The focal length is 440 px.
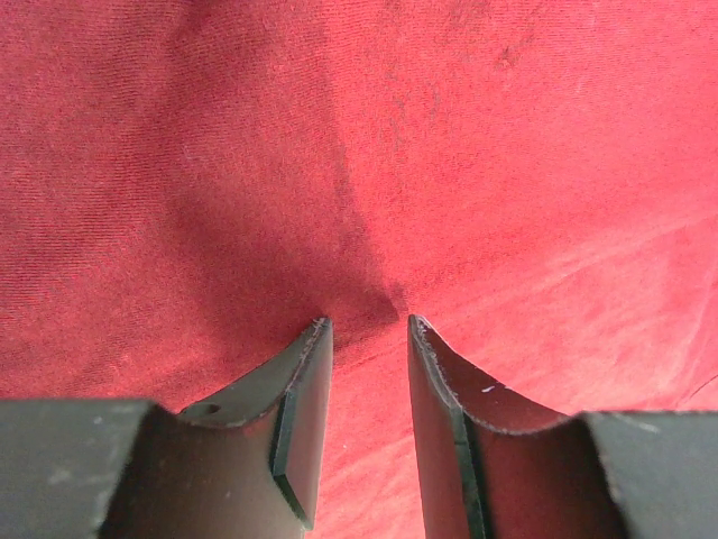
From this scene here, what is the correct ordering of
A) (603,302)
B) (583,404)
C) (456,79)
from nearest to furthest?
(456,79)
(603,302)
(583,404)

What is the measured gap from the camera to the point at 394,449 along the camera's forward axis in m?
0.20

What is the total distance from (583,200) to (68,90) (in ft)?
0.57

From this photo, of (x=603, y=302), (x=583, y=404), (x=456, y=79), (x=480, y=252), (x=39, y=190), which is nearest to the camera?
(x=39, y=190)

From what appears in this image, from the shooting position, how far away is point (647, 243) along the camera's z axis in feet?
0.68

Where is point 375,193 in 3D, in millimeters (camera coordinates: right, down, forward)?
(3, -24, 135)

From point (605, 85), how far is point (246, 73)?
0.408 ft

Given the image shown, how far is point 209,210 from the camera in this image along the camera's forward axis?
0.380 ft

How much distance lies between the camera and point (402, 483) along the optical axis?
0.694 ft

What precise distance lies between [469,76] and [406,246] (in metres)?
0.06

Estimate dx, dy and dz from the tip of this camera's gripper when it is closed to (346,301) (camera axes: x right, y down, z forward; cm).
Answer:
(-0.7, -0.9, 0.0)

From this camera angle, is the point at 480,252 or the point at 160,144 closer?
the point at 160,144

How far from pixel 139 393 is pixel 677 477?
0.14 metres

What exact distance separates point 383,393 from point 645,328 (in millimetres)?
167

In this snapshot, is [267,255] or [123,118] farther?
[267,255]

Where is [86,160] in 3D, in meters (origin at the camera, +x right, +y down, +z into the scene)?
(-0.064, -0.025, 0.100)

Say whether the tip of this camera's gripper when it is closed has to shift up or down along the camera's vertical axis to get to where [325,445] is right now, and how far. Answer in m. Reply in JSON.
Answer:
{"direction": "down", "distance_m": 0.052}

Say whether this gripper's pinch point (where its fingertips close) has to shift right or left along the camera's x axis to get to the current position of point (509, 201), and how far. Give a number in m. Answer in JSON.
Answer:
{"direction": "right", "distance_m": 0.052}

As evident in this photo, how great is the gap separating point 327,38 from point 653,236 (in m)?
0.18

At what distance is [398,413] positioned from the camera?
0.614ft

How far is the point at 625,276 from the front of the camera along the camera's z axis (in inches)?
8.40

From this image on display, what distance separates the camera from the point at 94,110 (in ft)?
0.31

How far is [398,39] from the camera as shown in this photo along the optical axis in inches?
4.56

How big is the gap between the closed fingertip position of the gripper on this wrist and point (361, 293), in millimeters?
11

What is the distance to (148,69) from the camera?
97 millimetres

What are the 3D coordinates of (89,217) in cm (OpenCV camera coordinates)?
(-6.6, -1.3, 10.4)

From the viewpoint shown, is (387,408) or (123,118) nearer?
(123,118)
